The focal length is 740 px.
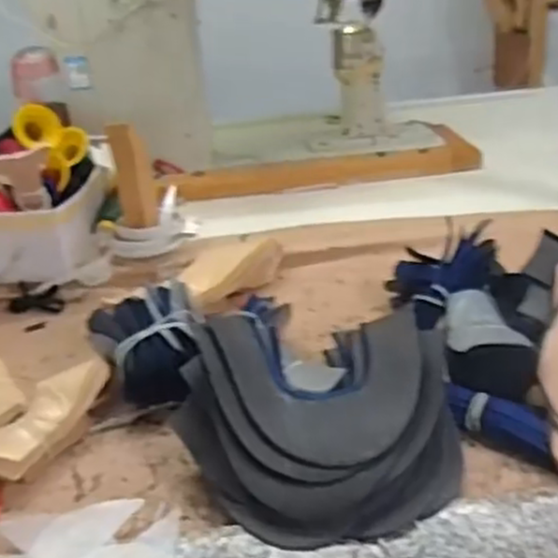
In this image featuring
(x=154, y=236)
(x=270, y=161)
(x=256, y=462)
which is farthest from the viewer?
(x=270, y=161)

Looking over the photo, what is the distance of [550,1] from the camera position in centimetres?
208.0

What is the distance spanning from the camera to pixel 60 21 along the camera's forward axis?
39.89 inches

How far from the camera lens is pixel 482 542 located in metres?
0.55

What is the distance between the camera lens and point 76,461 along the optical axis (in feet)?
2.21

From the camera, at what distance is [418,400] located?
2.037 ft

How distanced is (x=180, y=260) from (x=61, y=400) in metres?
0.27

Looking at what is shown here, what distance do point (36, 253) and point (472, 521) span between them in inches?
22.68

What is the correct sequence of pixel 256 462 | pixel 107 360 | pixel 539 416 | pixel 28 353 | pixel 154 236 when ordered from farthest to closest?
1. pixel 154 236
2. pixel 28 353
3. pixel 107 360
4. pixel 539 416
5. pixel 256 462

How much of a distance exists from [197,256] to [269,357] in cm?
26.2

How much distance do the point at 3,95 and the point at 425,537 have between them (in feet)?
3.13

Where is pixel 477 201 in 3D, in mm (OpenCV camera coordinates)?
(276, -107, 1018)

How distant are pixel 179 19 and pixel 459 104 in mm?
538

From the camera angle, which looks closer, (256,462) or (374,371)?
(256,462)

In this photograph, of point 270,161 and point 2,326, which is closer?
point 2,326

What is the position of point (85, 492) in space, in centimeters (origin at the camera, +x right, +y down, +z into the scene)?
(-16.5, 18.2, 64.4)

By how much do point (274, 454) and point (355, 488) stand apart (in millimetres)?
67

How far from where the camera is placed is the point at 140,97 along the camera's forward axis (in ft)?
3.41

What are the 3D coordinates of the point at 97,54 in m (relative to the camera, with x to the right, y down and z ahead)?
(-0.250, -0.310, 1.020)

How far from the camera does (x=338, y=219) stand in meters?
1.02

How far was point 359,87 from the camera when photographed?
113.3cm

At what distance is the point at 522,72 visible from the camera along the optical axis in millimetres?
2181
